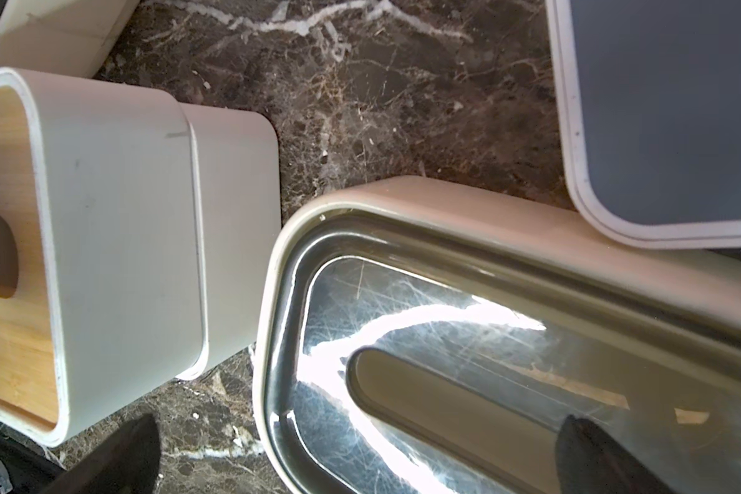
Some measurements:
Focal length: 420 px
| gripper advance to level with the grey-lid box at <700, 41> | 4.3 centimeters |
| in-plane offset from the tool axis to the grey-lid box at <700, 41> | 8.2 centimeters to the right; 7.5 centimeters up |
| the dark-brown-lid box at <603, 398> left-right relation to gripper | right |
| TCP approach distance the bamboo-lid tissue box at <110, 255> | 6.3 centimeters |
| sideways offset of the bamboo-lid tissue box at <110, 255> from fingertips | 8.8 centimeters to the left |
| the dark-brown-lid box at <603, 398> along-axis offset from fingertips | 1.5 centimeters |
